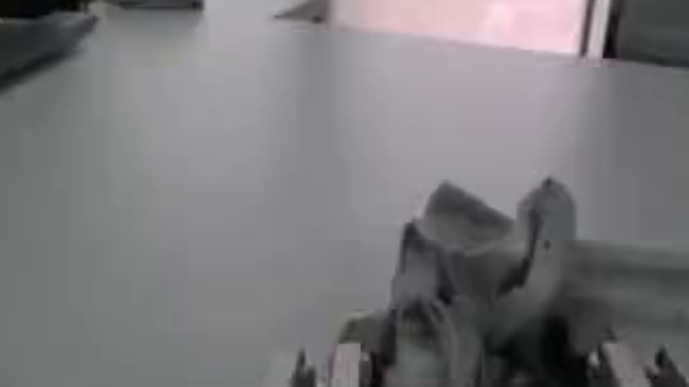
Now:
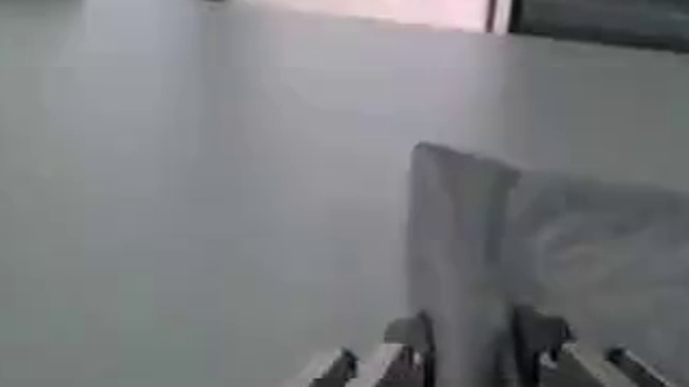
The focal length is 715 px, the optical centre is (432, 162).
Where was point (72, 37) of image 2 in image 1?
[191, 54]
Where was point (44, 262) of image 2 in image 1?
[167, 245]
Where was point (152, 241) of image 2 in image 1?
[261, 232]
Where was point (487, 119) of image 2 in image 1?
[571, 142]
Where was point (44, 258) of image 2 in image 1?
[167, 241]
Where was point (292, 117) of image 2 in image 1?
[389, 130]
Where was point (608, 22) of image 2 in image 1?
out of view
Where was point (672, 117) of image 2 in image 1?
out of view
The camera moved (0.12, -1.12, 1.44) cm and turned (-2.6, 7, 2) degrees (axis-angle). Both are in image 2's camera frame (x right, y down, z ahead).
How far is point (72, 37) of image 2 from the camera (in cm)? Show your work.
Match in image 1: (191, 54)
Lens distortion: small
Without the rotation = (191, 54) rotated by (2.6, -7, -2) degrees = (82, 25)
Disparity in y = 25 - 37 = -12 px
Pixels from centre = 25 - 162 = -137 px
Depth = (focal length × move down - pixels from centre × move ahead) / disparity = (715 × (-1.12) - (-137) × 1.44) / (-12) = (-800.8 - (-197.28)) / (-12) = -603.52 / (-12) = 50.3 cm
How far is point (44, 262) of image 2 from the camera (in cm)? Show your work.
Match in image 1: (167, 245)
Lens distortion: small
Without the rotation = (167, 245) rotated by (2.6, -7, -2) degrees = (67, 227)
Disparity in y = 227 - 262 = -35 px
Pixels from centre = 227 - 162 = 65 px
Depth = (focal length × move down - pixels from centre × move ahead) / disparity = (715 × (-1.12) - 65 × 1.44) / (-35) = (-800.8 - 93.6) / (-35) = -894.4 / (-35) = 25.6 cm
